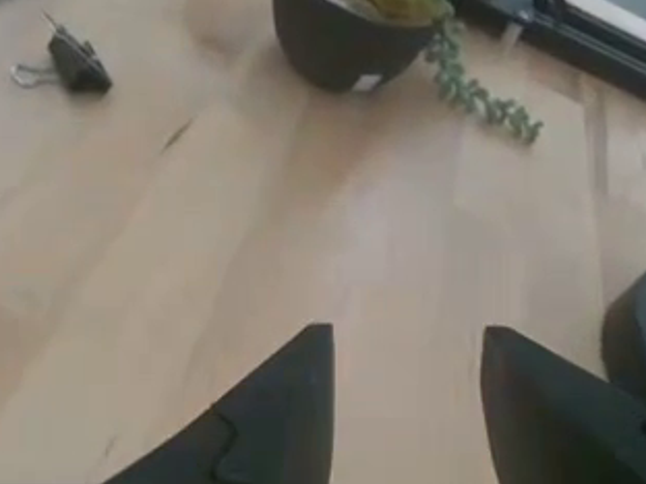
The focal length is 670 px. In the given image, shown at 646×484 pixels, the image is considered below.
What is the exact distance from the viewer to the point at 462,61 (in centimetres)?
48.6

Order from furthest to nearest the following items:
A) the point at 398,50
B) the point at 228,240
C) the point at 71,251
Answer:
the point at 398,50, the point at 228,240, the point at 71,251

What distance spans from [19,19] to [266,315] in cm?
20.8

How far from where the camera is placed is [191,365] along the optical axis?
246 millimetres

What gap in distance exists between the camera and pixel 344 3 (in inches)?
13.58

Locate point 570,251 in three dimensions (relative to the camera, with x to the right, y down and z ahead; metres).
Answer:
(0.141, 0.005, 0.375)

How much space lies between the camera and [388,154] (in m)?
0.38

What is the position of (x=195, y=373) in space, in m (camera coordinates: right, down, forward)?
(-0.046, 0.048, 0.245)

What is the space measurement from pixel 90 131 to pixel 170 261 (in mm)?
81

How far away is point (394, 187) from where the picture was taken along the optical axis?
0.36 metres

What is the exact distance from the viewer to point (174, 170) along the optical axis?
12.28 inches

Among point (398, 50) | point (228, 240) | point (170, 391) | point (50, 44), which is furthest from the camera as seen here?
point (398, 50)

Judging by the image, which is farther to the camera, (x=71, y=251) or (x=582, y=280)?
(x=582, y=280)

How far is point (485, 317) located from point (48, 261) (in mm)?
192

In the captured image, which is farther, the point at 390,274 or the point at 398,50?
the point at 398,50

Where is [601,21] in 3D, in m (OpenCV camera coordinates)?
(0.245, -0.194, 0.583)

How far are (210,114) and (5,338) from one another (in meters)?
0.16

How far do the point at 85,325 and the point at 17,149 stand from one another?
9.3cm

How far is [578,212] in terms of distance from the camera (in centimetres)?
40.4

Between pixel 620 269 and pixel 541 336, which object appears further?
pixel 620 269

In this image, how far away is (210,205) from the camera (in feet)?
1.00

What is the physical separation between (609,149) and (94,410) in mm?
394

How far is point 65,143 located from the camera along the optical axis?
0.30 meters
